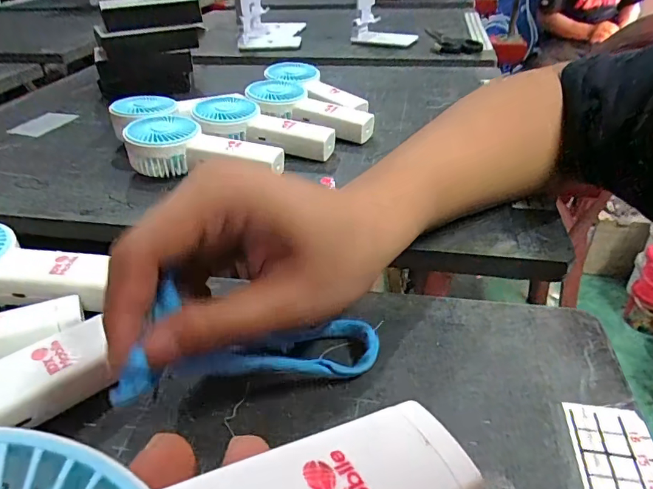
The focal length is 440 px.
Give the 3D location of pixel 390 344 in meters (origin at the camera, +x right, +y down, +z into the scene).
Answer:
(0.034, 0.053, 0.235)

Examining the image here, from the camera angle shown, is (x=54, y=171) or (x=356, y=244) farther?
(x=54, y=171)

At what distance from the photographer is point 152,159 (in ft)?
1.242

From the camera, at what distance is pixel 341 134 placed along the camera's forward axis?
1.441 feet

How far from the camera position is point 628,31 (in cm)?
95.5

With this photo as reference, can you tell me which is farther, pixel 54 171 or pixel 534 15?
pixel 534 15

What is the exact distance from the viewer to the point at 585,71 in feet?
1.002

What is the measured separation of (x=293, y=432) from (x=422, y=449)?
0.337 feet

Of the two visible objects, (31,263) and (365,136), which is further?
(365,136)

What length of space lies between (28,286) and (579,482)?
0.288m

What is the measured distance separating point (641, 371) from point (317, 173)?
1241 mm

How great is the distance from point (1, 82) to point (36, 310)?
0.699m

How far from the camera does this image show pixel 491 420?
0.199 meters

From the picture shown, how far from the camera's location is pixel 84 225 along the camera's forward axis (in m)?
0.349

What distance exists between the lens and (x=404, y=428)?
115 millimetres

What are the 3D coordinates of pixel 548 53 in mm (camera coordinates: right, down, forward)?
(990, -852, 1973)

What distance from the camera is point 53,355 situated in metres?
0.204

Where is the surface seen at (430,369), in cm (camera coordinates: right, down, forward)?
(5.3, 6.3, 22.3)

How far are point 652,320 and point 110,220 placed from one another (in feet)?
4.600

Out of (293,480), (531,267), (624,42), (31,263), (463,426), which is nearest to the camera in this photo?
(293,480)

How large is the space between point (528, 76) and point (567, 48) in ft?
6.695

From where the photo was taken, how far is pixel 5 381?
0.192 meters

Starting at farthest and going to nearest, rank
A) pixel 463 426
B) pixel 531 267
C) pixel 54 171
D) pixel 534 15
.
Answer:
1. pixel 534 15
2. pixel 54 171
3. pixel 531 267
4. pixel 463 426
